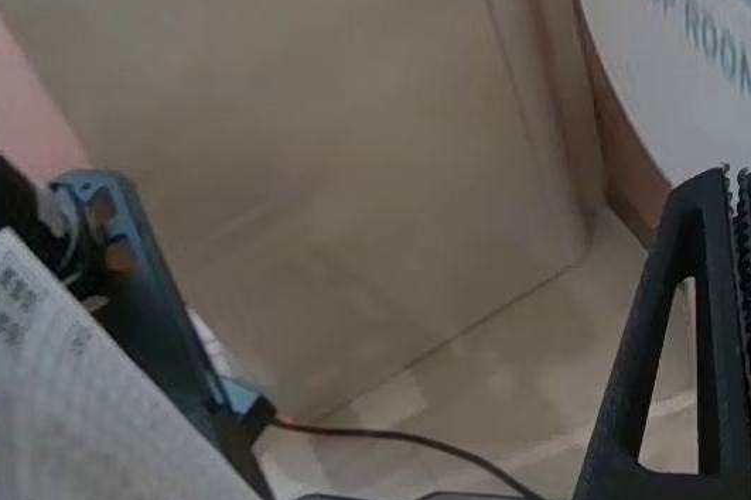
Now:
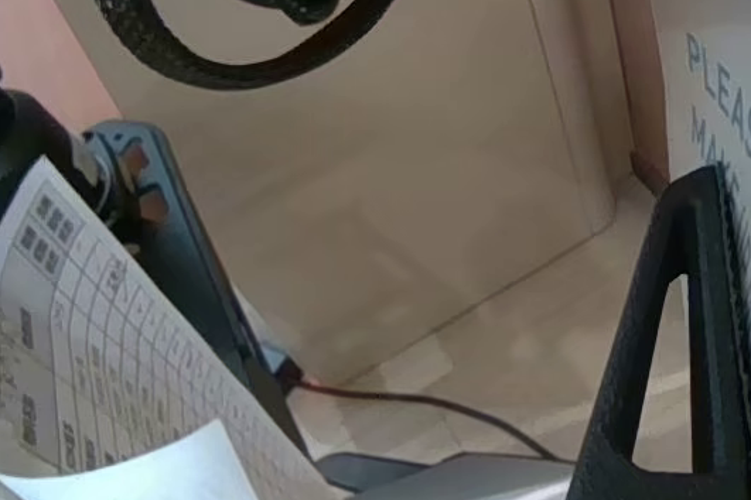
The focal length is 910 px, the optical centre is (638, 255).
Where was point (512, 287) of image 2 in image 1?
[487, 321]
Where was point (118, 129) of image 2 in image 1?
[85, 178]
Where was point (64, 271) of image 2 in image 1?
[26, 342]
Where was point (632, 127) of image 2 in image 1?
[606, 161]
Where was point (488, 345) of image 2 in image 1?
[463, 380]
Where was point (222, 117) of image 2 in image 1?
[193, 159]
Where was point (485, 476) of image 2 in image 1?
out of view
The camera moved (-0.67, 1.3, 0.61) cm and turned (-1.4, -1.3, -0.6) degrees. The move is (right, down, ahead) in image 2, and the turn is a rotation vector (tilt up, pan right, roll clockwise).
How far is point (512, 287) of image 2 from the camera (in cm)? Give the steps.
In image 1: (487, 321)
Lens distortion: small
Without the rotation = (487, 321) rotated by (1.4, 1.3, 0.6) degrees = (508, 297)
Disparity in y = 297 - 287 = 10 px
Pixels from centre = 297 - 255 = 42 px
Depth = (focal length * move down - pixels from centre * move ahead) / disparity = (910 * 1.3 - 42 * 0.61) / 10 = (1183 - 25.62) / 10 = 1157.38 / 10 = 115.7 cm
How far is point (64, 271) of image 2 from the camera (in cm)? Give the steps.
In image 1: (26, 342)
Lens distortion: small
Without the rotation = (26, 342) rotated by (1.4, 1.3, 0.6) degrees = (56, 312)
Disparity in y = 312 - 271 = 41 px
Pixels from centre = 312 - 255 = 57 px
Depth = (focal length * move down - pixels from centre * move ahead) / disparity = (910 * 1.3 - 57 * 0.61) / 41 = (1183 - 34.77) / 41 = 1148.23 / 41 = 28.0 cm
